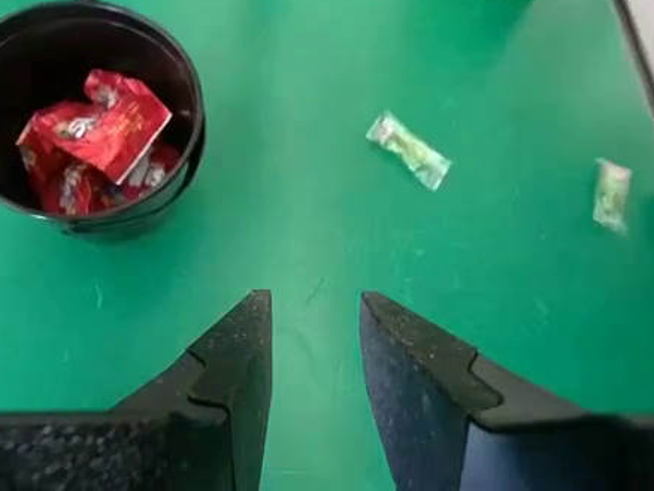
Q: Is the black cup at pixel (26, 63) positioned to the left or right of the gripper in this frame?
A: Left.
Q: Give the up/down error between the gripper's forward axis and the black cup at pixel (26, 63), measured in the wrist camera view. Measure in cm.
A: 4.9 centimetres up.
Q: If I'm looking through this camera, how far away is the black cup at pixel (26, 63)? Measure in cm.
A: 32.1 centimetres.
